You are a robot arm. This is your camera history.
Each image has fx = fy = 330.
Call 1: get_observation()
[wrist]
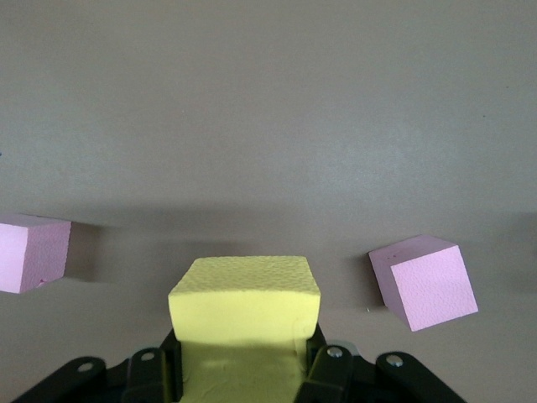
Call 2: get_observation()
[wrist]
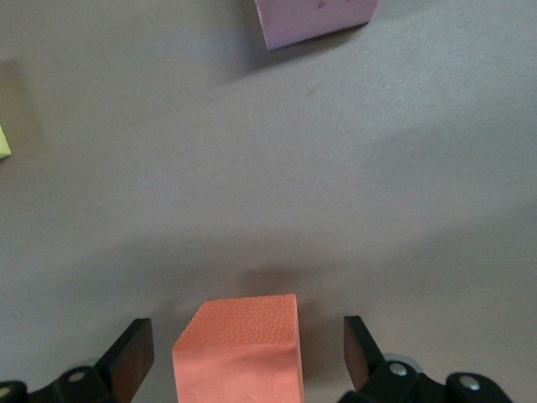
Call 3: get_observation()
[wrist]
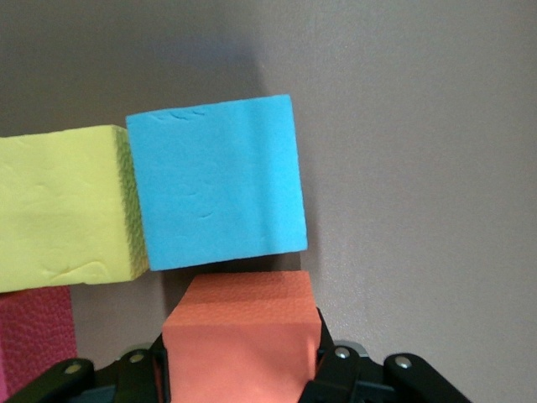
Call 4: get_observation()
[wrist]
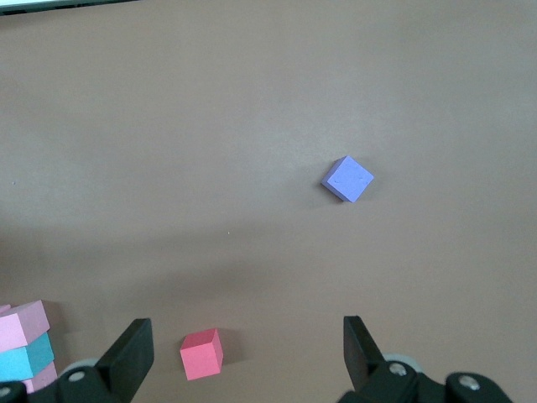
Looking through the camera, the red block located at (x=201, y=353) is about 575 mm away.
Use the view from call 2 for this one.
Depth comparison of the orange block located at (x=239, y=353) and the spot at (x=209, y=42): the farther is the spot at (x=209, y=42).
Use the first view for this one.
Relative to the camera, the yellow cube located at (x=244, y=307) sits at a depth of 120 mm.
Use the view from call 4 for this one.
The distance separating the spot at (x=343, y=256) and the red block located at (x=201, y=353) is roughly 314 mm.
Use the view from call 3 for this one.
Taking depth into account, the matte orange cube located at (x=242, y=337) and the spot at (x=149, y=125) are 84 mm apart.
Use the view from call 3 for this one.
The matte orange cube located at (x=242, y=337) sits 115 mm from the camera.
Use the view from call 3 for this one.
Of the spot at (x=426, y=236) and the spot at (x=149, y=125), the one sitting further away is the spot at (x=426, y=236).
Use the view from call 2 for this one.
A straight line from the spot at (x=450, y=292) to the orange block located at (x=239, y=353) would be 137 mm long.
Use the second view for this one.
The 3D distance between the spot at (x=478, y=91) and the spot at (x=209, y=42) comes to 162 mm.
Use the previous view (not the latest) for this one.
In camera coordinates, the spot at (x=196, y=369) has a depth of 117 mm.
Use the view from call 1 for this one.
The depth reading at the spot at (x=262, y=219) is 334 mm.
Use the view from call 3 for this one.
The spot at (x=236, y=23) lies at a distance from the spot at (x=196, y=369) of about 168 mm.
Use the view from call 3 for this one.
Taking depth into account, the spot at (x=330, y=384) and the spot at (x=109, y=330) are 145 mm apart.
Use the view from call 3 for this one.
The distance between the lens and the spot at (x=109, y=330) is 184 mm.
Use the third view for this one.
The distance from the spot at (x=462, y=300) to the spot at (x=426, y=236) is 45 mm.
